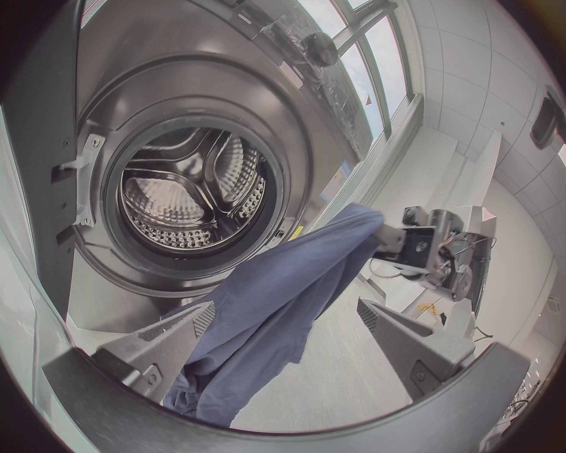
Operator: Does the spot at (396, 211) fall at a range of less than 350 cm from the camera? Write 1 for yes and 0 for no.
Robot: 1
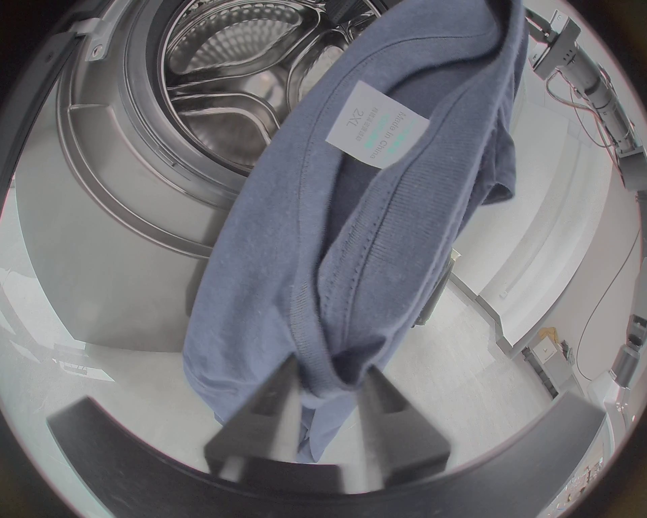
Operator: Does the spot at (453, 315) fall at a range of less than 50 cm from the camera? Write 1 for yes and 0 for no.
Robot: 0
